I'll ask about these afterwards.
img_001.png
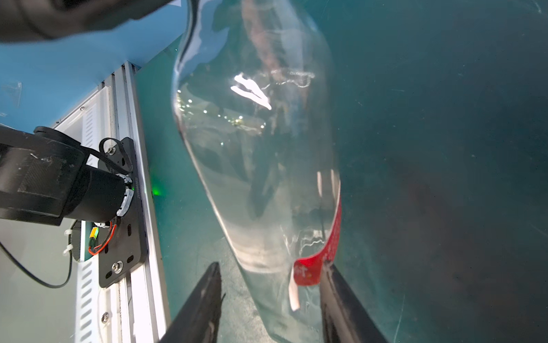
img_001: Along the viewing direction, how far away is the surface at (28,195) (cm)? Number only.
21.3

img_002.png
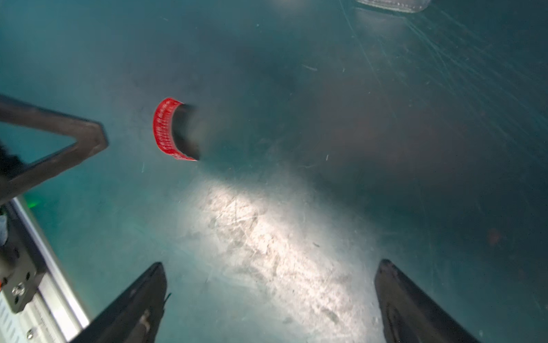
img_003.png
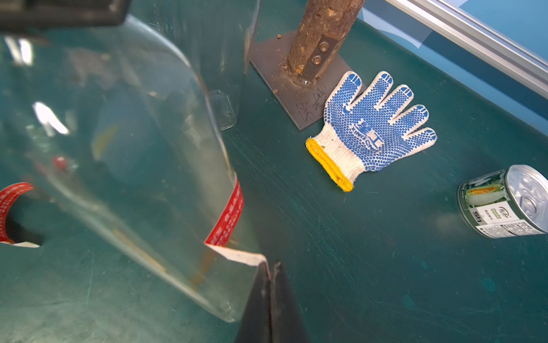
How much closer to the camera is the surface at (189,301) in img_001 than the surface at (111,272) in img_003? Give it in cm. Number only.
13.2

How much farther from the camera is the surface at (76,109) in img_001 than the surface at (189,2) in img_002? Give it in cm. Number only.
29.0

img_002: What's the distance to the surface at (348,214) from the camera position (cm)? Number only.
16.6

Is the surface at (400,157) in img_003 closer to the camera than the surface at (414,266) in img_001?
no

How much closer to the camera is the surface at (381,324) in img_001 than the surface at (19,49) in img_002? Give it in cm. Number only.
11.4

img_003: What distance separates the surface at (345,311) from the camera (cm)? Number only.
25.2

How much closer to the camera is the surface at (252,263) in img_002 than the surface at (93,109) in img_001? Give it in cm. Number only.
27.1

